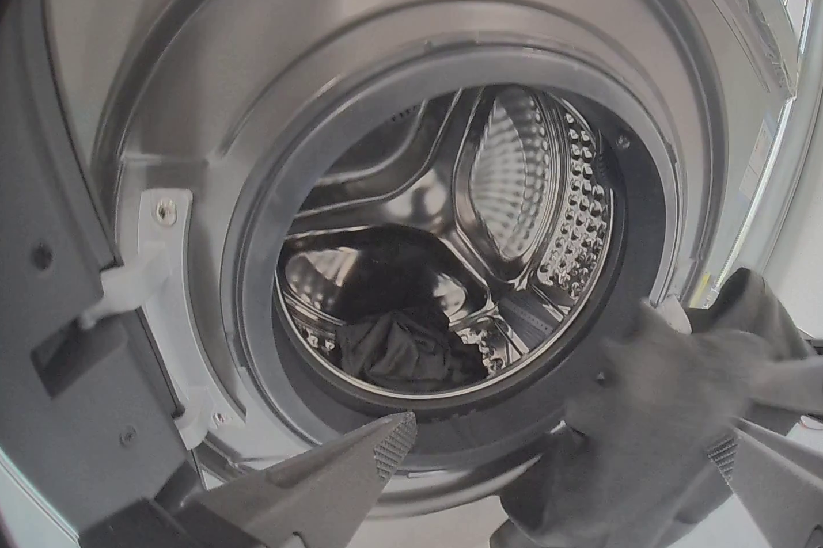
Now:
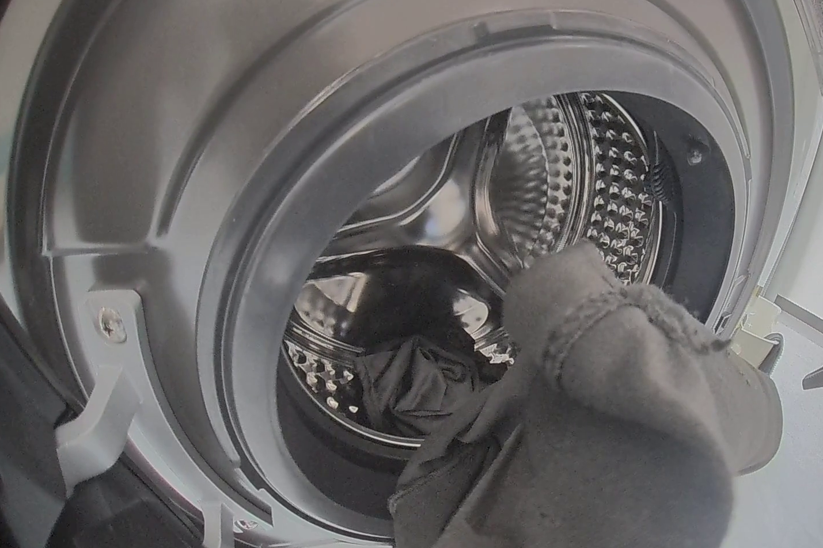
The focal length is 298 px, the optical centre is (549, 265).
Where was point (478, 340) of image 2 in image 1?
[454, 321]
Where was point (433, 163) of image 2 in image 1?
[418, 153]
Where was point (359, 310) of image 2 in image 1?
[345, 286]
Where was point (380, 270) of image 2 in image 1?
[367, 247]
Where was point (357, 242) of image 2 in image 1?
[346, 220]
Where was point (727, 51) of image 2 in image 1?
[650, 59]
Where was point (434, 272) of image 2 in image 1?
[416, 254]
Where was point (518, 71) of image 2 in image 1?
[468, 72]
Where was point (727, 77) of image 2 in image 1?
[650, 80]
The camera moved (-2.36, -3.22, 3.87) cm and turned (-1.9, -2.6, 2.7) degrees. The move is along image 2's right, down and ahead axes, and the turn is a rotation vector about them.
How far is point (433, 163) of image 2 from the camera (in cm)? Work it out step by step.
Same point in image 1: (418, 153)
Lens distortion: too large to triangulate
Estimated depth ~ 31.7 cm
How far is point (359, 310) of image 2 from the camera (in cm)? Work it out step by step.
Same point in image 1: (345, 286)
Lens distortion: too large to triangulate
Estimated depth ~ 35.5 cm
